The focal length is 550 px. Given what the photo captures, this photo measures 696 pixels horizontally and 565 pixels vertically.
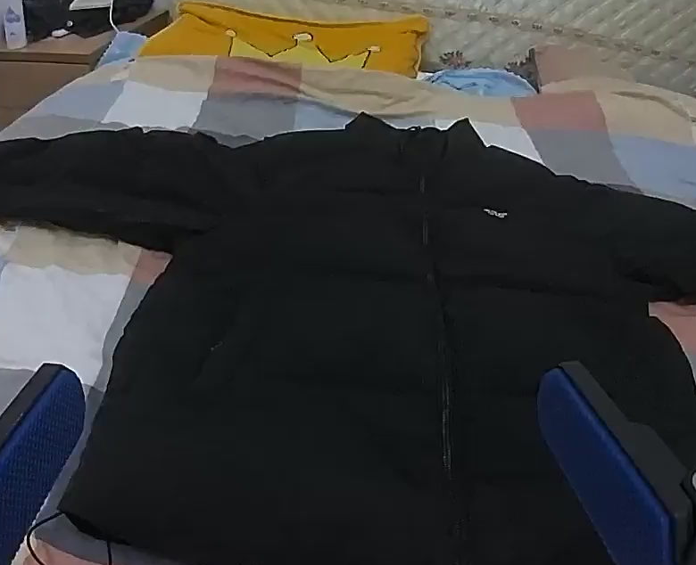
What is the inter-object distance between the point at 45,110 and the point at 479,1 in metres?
1.035

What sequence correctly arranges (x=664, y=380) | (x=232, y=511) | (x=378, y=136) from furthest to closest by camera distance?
(x=378, y=136) > (x=664, y=380) > (x=232, y=511)

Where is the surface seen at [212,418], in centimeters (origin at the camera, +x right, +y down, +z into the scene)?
(-10.8, 11.3, 43.1)

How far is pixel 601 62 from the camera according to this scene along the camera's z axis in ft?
3.862

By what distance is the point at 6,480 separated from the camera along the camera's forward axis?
0.076m

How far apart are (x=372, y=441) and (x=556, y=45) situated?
1192 mm

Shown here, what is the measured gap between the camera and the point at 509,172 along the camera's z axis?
30.26 inches

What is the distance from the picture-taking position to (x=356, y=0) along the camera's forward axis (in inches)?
48.99

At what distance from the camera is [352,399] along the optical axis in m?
0.452

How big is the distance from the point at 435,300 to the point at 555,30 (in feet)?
3.249

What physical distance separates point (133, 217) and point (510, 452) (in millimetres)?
507

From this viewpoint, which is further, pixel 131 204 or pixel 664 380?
pixel 131 204

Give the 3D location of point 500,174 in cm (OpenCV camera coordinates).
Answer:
(22.1, -15.2, 76.3)

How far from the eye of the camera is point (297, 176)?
0.740 meters

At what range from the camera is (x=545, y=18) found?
1191 mm

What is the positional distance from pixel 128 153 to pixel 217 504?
51.6 cm

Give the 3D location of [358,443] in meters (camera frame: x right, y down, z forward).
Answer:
(0.009, 0.124, 0.409)

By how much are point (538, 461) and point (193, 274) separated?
0.393 m

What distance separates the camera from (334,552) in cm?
34.7

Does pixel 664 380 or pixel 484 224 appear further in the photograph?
pixel 484 224

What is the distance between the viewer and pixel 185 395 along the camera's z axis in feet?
1.467

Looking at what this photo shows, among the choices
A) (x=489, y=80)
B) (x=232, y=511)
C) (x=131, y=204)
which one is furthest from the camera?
(x=489, y=80)

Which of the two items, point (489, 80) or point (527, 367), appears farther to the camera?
point (489, 80)
